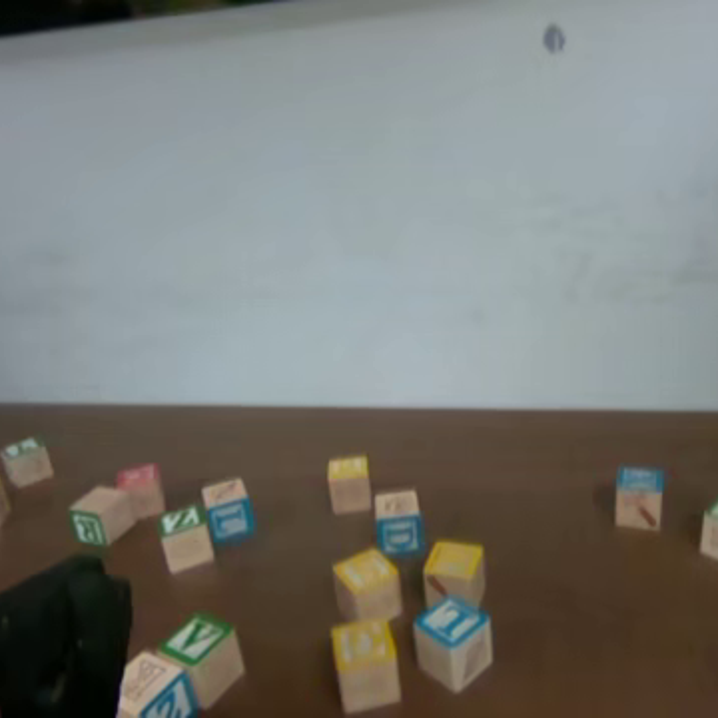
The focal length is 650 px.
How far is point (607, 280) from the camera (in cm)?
59.2
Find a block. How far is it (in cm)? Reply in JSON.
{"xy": [363, 649], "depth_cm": 33.1}
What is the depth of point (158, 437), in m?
0.655
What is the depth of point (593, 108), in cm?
54.2
